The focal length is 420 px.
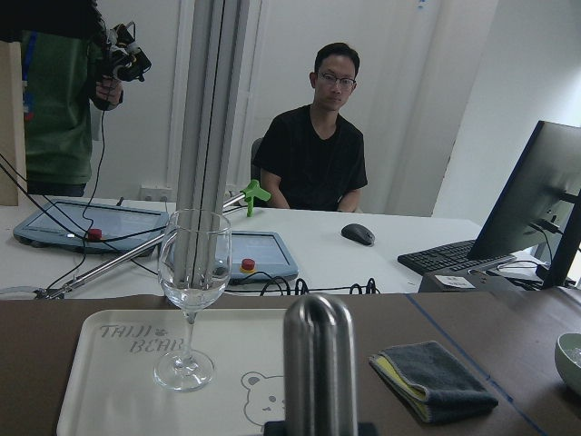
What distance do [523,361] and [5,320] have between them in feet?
2.431

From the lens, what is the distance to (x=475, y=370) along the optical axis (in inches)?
24.36

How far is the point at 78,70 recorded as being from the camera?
4.525ft

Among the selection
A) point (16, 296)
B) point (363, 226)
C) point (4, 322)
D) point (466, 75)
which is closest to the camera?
point (4, 322)

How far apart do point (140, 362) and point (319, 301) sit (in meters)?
0.454

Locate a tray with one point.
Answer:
[109,363]

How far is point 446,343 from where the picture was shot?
0.668 meters

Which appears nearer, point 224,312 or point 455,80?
point 224,312

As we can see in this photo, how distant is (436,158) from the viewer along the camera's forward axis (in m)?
2.295

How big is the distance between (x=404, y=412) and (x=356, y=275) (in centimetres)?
56.5

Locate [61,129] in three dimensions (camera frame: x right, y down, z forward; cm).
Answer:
(-74.9, -29.7, 137.6)

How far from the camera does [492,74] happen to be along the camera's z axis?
2.090m

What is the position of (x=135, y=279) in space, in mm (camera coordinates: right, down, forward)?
(-316, 120, 861)

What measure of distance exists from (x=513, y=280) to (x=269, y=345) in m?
0.833

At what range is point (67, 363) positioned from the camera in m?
0.484

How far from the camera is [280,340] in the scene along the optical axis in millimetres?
595

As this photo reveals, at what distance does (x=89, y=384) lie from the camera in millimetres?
460

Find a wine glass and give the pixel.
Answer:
(192, 273)

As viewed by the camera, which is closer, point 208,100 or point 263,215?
point 208,100
